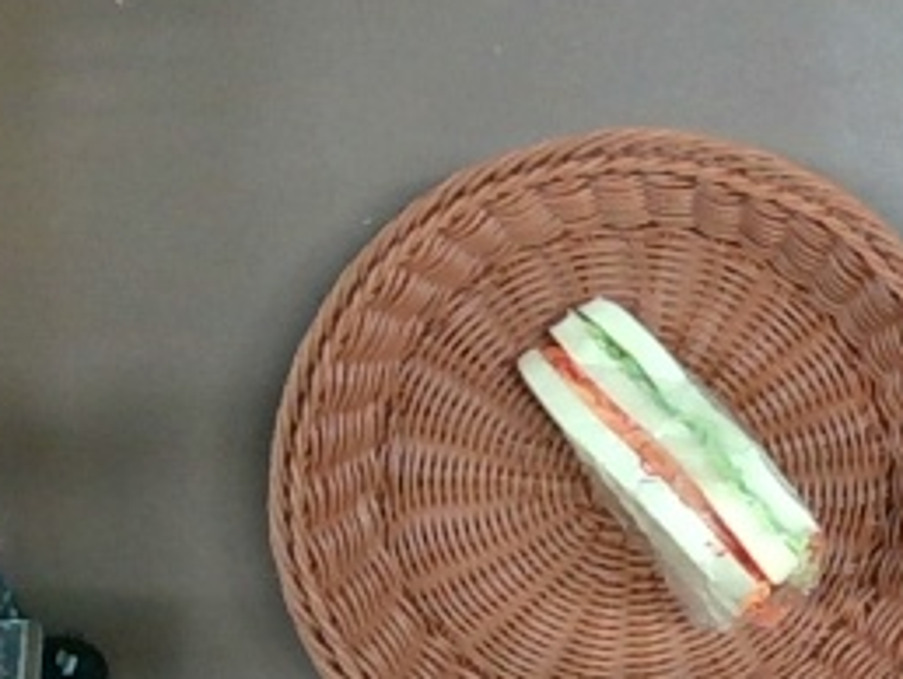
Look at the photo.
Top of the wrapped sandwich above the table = 11.7 centimeters.
